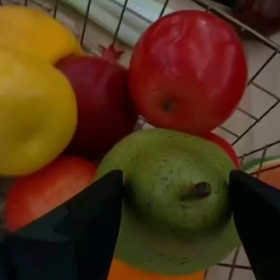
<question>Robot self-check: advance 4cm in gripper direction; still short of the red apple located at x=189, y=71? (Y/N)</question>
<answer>Y.</answer>
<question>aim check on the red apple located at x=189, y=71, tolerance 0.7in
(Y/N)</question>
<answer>N.</answer>
